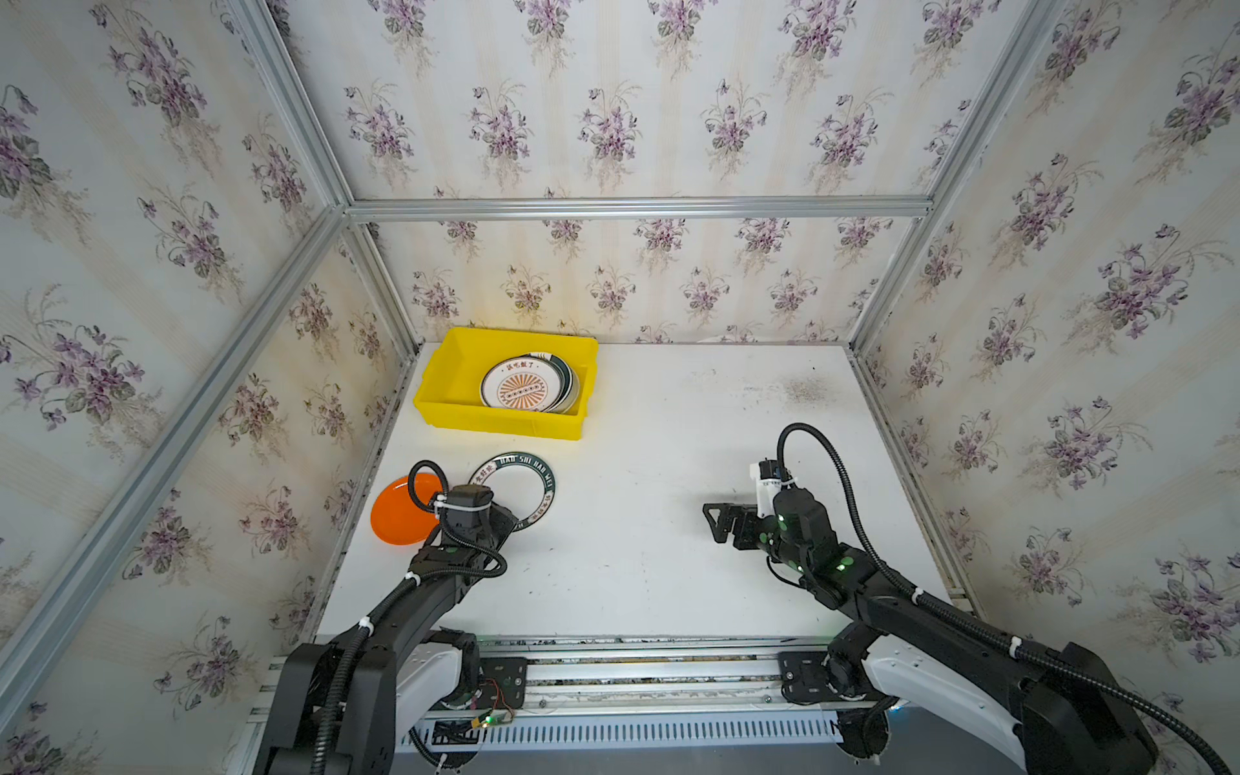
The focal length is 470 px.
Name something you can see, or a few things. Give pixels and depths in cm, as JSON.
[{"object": "green red ringed plate", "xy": [568, 396], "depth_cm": 106.7}, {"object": "orange sunburst pattern plate", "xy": [524, 383], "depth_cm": 108.0}, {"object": "aluminium base rail", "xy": [564, 680], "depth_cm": 75.5}, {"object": "aluminium frame", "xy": [145, 490], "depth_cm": 53.1}, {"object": "yellow plastic bin", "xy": [454, 372], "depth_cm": 116.7}]
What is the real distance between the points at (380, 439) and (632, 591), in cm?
67.9
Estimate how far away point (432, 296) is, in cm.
118.6
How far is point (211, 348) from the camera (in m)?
0.67
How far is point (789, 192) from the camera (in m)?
1.01
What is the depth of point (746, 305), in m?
1.22
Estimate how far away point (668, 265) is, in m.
1.14
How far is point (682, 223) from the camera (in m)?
1.06
